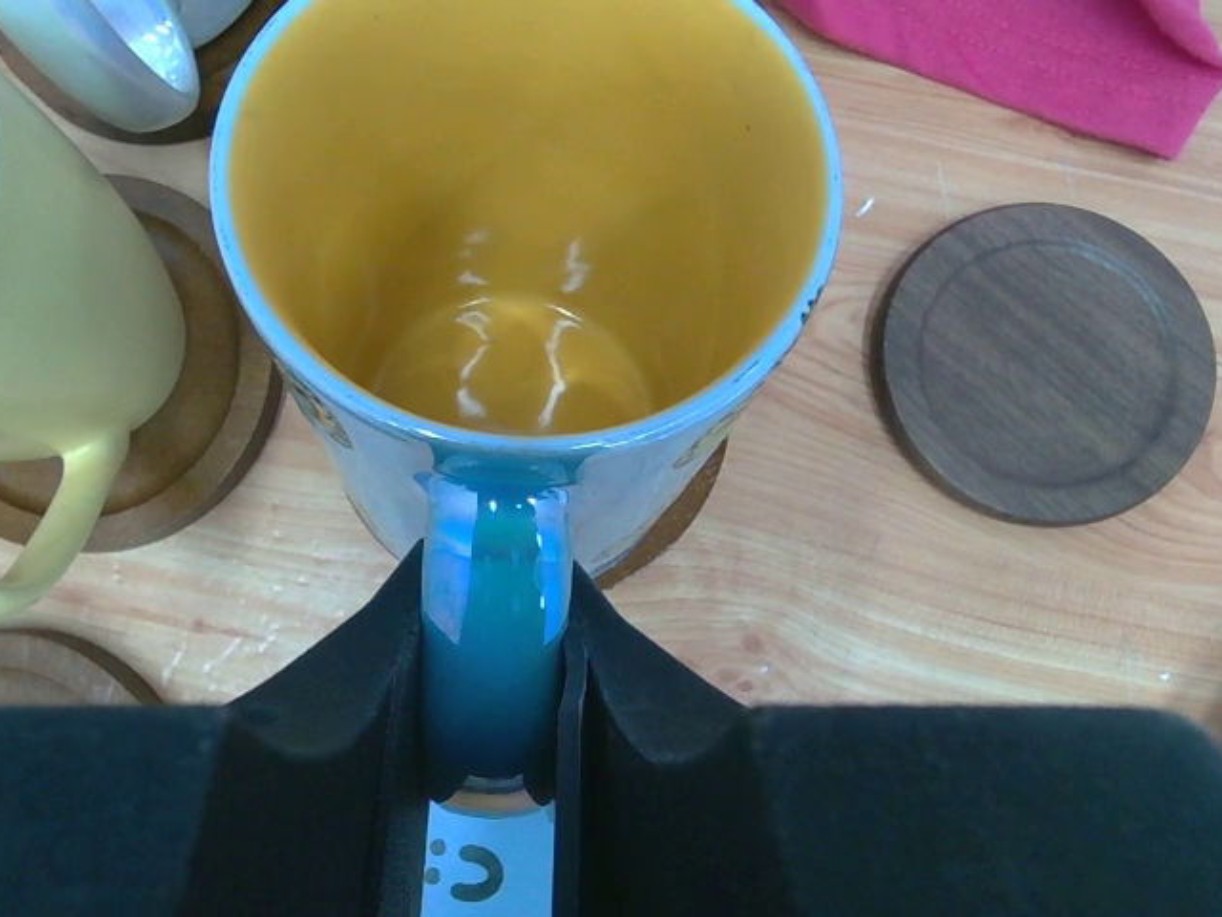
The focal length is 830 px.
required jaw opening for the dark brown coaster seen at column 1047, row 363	9 cm
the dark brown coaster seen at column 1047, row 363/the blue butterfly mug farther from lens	the dark brown coaster
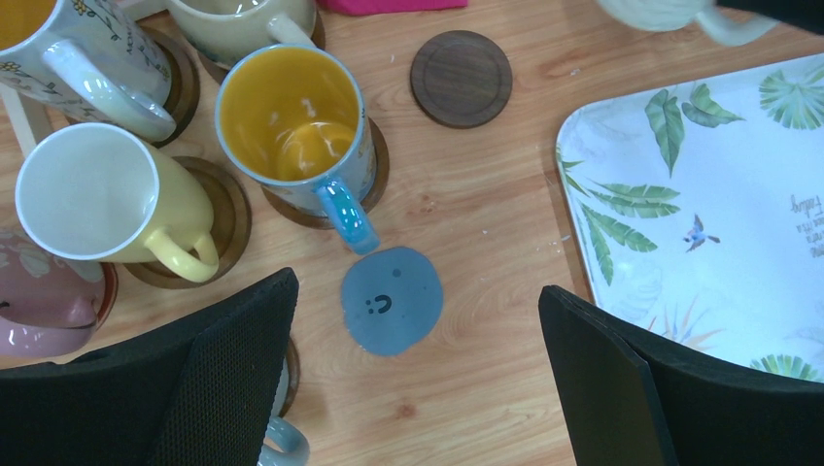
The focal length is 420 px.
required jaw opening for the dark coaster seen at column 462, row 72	9 cm
